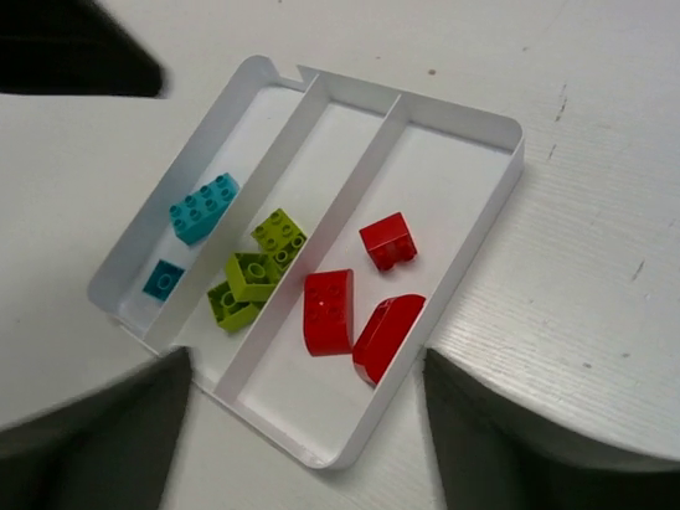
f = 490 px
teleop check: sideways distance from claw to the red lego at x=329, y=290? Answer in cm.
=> 0.6 cm to the right.
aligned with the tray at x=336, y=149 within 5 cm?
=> Nope.
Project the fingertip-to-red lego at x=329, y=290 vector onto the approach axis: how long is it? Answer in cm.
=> Roughly 14.3 cm.
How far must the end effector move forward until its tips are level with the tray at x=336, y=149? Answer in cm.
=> Roughly 27.7 cm.
